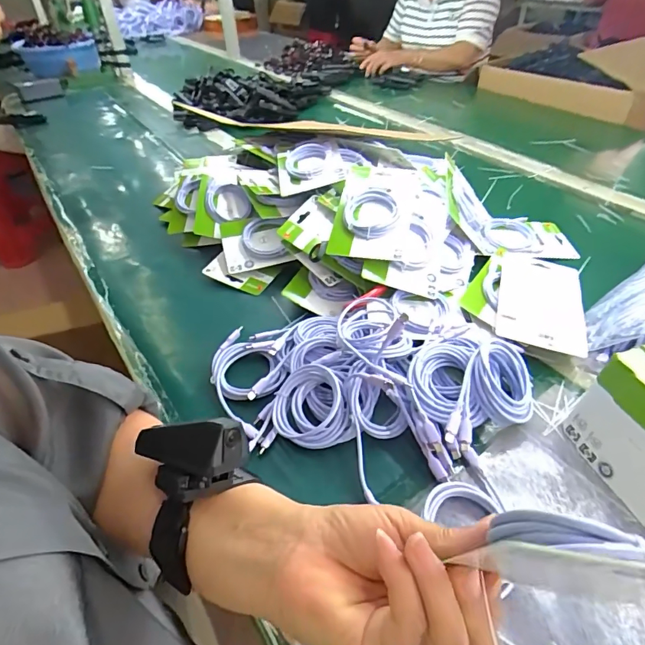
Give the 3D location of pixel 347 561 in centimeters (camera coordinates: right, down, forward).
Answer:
(1.3, 12.2, 22.9)

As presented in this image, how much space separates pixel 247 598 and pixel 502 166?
3.109 ft

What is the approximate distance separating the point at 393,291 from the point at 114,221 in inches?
23.83

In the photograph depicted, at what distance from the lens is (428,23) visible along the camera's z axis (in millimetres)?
1586

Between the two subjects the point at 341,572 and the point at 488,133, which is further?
the point at 488,133

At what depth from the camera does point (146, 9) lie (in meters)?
2.328

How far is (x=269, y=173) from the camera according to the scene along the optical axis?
0.758 metres

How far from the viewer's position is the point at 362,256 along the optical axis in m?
0.560

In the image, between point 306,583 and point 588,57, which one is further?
point 588,57

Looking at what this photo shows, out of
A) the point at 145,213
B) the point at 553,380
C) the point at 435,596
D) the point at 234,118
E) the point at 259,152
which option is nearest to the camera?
the point at 435,596

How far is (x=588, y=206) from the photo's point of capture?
0.808 m

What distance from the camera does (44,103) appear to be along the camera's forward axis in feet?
4.881

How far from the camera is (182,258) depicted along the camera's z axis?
2.372 ft

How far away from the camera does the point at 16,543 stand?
19.1 centimetres

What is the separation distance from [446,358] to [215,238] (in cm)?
42.0

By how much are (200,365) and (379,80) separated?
1227mm

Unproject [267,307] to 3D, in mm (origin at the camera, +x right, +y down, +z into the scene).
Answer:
(-78, -21, 630)

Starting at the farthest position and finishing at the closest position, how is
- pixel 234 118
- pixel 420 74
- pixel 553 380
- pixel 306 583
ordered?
pixel 420 74
pixel 234 118
pixel 553 380
pixel 306 583

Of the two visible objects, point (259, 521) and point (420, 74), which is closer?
point (259, 521)

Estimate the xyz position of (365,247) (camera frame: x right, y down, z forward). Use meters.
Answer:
(0.055, -0.096, 0.564)

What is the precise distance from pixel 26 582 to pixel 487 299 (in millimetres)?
531

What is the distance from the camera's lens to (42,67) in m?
1.601

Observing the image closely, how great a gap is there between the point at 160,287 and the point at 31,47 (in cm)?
149.7
